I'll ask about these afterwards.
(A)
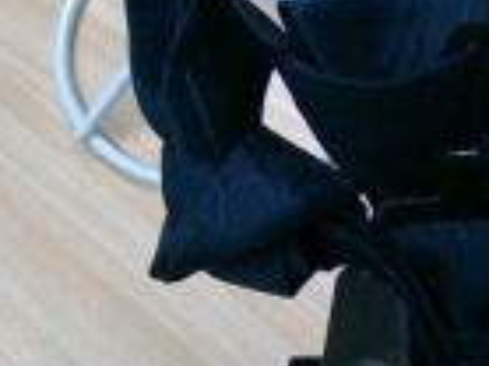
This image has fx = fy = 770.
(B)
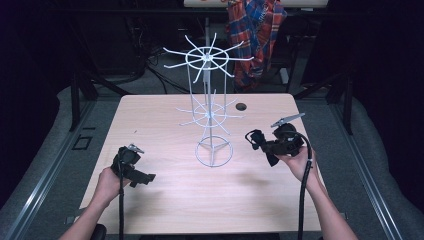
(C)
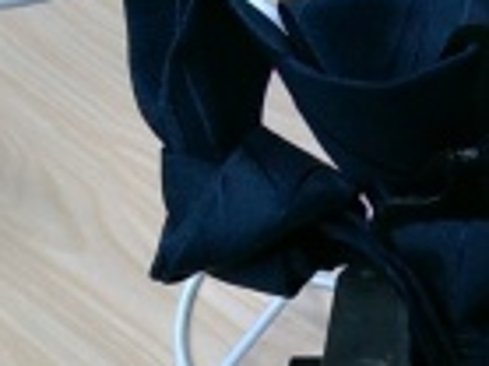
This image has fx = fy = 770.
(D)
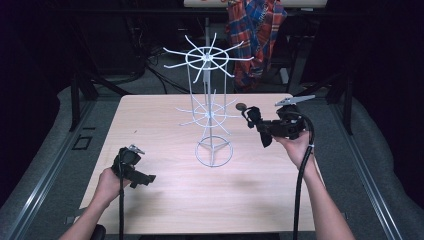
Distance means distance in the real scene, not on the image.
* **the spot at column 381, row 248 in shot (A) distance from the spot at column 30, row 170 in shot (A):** 22 centimetres
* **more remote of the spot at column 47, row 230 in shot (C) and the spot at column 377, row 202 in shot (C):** The spot at column 47, row 230 in shot (C)
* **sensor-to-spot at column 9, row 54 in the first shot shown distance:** 31 centimetres
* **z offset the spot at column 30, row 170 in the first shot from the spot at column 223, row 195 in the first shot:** 19 centimetres
